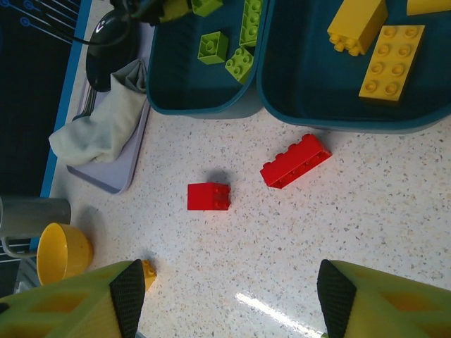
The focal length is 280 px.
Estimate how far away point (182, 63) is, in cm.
38.8
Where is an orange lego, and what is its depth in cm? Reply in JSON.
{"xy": [398, 41], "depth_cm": 22.9}
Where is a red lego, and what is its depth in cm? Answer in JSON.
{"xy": [304, 155], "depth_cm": 25.4}
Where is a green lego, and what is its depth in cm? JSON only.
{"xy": [213, 45], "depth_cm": 34.7}
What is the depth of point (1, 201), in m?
0.469
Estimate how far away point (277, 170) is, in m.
0.269
